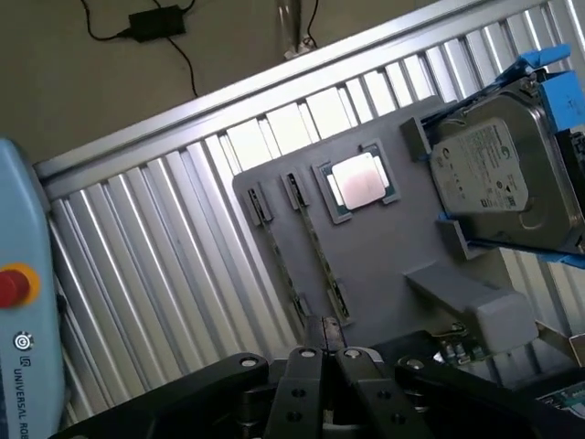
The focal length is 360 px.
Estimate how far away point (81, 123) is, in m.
1.201
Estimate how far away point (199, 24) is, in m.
1.174
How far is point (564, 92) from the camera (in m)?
0.173
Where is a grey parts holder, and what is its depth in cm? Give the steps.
Location: (338, 261)
Edge pixels: (271, 278), (442, 209)
Size in the image = √((442 - 271)² + (278 - 209)²) = 184 px
Actual size ≈ 17.0 cm
Distance = focal length · actual size / size in the image = 360 · 17.0 / 184 = 33.3 cm
